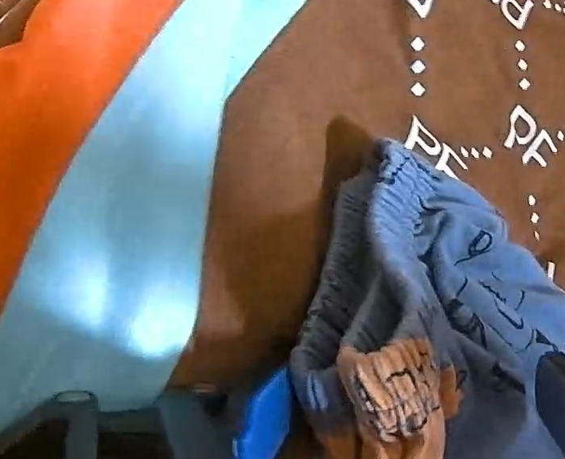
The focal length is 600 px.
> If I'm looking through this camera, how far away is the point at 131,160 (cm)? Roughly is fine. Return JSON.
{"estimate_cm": 12}
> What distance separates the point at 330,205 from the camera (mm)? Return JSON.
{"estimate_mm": 172}
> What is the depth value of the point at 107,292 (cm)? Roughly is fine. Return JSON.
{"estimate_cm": 11}
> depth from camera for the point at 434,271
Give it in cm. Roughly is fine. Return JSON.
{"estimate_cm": 18}
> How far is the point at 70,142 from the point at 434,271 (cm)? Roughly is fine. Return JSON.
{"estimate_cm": 11}
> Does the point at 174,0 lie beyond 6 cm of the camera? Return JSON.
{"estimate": true}
